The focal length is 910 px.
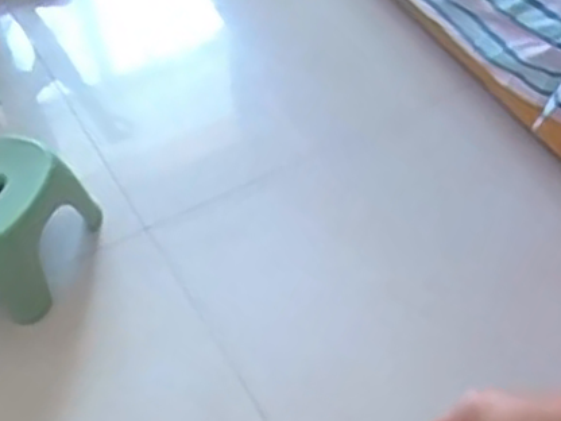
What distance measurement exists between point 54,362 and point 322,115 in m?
1.18

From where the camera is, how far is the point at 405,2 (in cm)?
214.5

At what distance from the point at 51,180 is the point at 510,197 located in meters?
0.92

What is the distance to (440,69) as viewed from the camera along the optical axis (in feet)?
6.83

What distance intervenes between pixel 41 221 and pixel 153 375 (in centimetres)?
35.7

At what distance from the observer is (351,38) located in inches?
94.83

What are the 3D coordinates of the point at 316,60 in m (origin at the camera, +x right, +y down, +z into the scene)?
(0.104, -0.432, 2.684)

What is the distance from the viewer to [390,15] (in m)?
2.21

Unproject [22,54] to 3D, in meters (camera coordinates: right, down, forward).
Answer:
(-0.702, -0.420, 2.539)

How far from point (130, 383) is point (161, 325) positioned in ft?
0.40

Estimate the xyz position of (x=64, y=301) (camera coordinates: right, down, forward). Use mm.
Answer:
(-396, 167, 1668)

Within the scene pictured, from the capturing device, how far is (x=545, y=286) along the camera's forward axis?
181.7 centimetres

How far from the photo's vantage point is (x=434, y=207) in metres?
1.97

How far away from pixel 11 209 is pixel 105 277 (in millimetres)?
206

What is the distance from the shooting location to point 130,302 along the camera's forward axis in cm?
167.8

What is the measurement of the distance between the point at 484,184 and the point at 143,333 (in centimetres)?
78.4

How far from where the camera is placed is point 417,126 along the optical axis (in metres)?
2.06

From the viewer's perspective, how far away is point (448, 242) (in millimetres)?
1921
